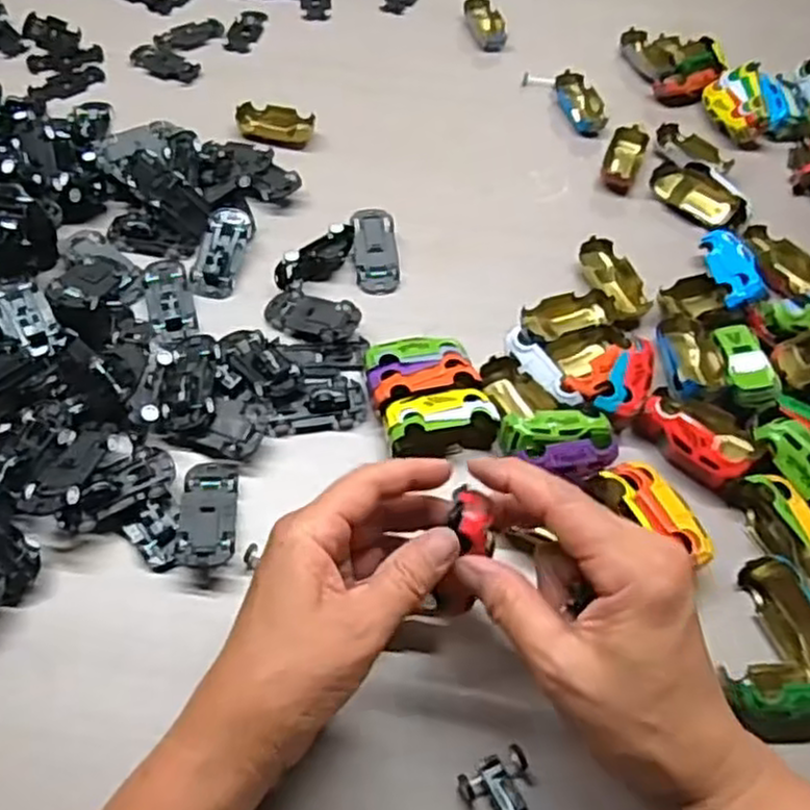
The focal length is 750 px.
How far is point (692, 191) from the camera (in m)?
0.550
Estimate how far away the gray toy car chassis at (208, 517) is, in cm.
40.4
